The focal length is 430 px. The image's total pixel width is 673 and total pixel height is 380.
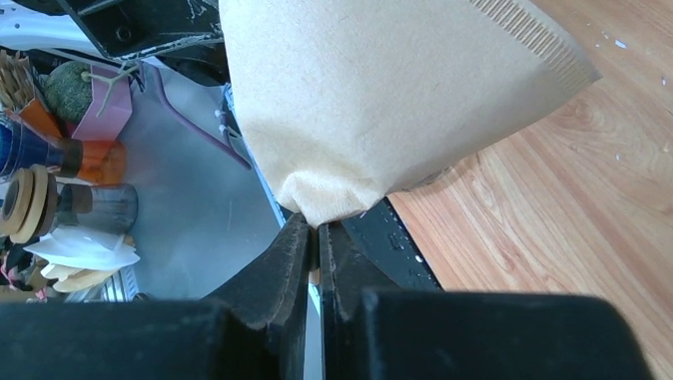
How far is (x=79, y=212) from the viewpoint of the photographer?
66.4cm

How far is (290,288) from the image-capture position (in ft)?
0.271

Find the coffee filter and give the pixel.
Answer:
(373, 62)

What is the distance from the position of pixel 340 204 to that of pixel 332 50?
0.145ft

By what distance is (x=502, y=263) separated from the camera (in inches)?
13.24

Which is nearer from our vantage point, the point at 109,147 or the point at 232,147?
the point at 232,147

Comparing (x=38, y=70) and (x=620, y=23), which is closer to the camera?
(x=620, y=23)

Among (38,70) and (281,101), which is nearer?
(281,101)

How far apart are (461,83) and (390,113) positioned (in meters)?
0.020

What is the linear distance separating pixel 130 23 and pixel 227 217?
404mm

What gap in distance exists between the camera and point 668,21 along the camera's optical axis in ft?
0.928

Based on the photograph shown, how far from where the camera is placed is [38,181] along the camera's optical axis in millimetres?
609

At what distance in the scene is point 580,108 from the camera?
31.1 centimetres

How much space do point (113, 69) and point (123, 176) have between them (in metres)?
0.198

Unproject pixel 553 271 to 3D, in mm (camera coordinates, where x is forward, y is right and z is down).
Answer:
(314, 154, 58)

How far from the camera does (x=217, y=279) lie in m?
0.565

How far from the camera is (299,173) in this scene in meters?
0.136

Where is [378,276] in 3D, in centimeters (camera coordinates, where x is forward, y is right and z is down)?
(9.0, 0.9, 1.8)
